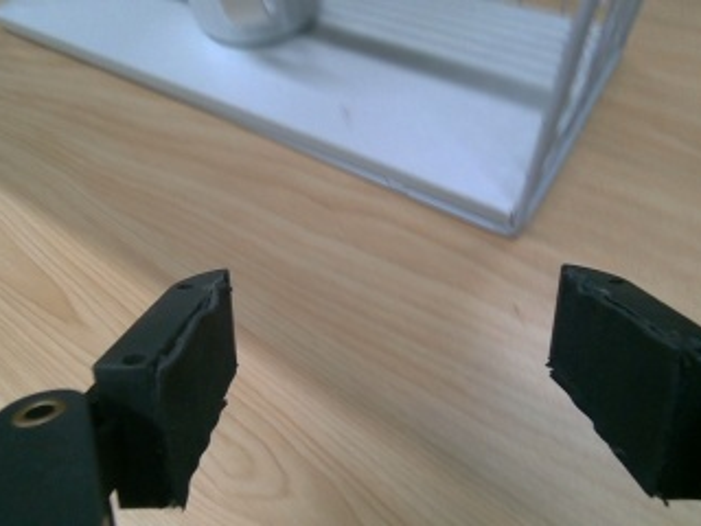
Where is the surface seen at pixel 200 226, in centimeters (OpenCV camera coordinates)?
(-7.2, -1.7, 22.8)

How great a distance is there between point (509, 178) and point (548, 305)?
0.058 metres

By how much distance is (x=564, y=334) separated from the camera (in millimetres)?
96

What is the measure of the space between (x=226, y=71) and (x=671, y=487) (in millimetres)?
273

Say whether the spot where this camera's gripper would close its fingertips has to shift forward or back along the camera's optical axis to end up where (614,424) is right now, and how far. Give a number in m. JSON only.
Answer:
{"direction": "back", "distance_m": 0.031}

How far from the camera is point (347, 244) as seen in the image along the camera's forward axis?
8.43 inches

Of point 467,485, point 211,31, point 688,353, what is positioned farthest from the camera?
point 211,31

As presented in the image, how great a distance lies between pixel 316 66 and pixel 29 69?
0.679 ft

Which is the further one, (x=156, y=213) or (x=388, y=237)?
(x=156, y=213)

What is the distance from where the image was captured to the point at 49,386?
18.7 centimetres

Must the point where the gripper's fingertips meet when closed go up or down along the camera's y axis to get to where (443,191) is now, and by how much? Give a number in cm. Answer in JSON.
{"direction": "up", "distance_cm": 3.8}

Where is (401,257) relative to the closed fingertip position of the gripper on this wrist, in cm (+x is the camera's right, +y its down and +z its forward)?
(1.3, -0.9, 9.5)

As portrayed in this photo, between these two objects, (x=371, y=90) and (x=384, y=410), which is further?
(x=371, y=90)

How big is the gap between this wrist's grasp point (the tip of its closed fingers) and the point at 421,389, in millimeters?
76

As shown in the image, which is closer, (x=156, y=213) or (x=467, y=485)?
(x=467, y=485)

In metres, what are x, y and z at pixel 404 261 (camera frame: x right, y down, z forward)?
(0.023, 0.000, 0.206)

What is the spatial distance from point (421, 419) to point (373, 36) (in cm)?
21.7

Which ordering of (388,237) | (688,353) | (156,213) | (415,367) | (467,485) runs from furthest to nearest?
(156,213) > (388,237) > (415,367) > (467,485) > (688,353)

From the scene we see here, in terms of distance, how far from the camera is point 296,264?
211mm

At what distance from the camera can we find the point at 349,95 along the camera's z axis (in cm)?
24.9

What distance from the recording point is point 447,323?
0.188 m

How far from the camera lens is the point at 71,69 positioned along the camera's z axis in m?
0.316

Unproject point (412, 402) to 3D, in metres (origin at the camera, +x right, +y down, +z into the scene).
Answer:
(0.023, 0.051, 0.173)

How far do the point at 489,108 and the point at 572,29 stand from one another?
0.252 feet

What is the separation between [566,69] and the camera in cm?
16.6

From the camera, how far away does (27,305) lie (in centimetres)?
21.1

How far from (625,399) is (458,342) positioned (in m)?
0.105
